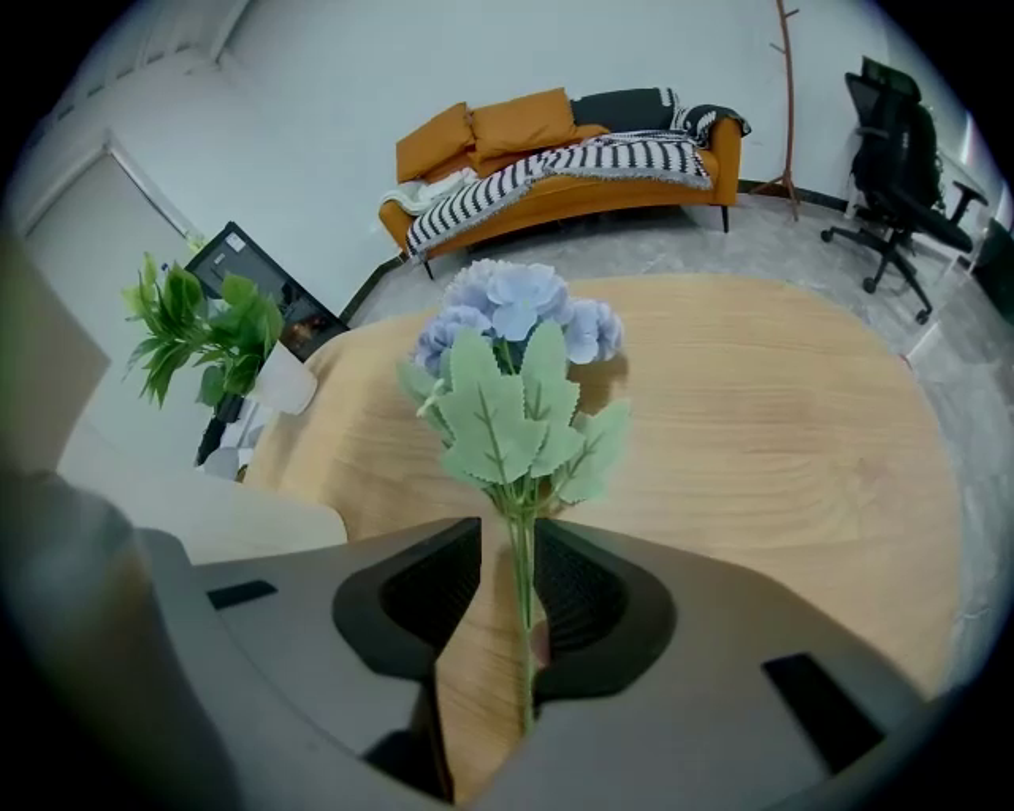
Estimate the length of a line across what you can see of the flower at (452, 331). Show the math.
Actual size ≈ 4.4 cm
Opposite edges: (417, 363), (477, 309)
Size in pixels = √((477 - 417)² + (363 - 309)²) = 81 px
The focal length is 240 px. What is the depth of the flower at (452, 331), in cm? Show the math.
Depth = focal length × actual size / size in pixels = 240 × 4.4 / 81 = 13.0 cm
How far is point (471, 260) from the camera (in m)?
1.36
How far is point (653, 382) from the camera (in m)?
0.15
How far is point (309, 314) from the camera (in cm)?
109.8
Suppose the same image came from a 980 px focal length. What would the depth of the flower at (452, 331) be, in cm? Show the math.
Depth = focal length × actual size / size in pixels = 980 × 4.4 / 81 = 53.2 cm
